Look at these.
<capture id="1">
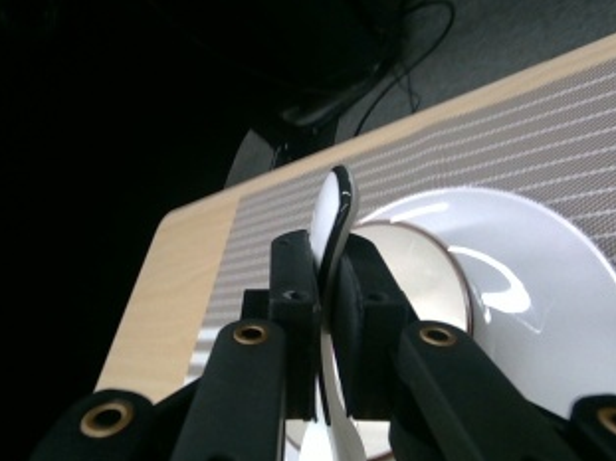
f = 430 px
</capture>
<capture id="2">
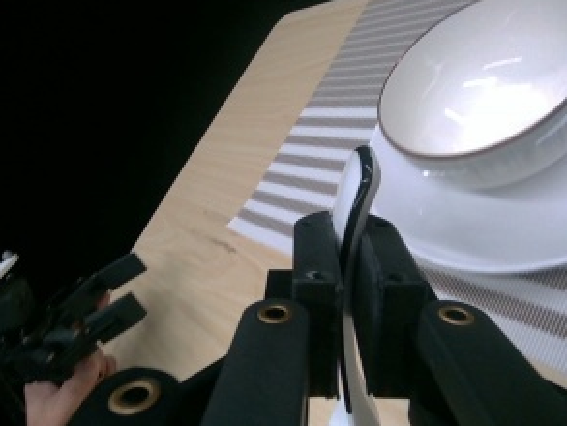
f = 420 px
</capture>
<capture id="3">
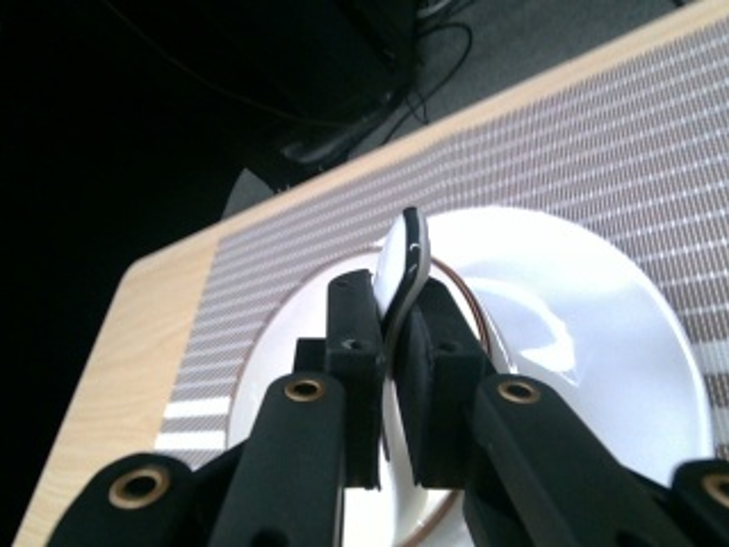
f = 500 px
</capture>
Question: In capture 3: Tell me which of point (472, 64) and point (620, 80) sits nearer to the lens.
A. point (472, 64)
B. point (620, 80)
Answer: B

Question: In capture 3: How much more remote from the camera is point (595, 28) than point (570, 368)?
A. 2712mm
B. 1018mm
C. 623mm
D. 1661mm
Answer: B

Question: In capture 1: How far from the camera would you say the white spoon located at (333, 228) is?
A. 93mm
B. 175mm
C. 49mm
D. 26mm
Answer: A

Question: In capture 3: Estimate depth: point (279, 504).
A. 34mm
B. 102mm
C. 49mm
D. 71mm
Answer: C

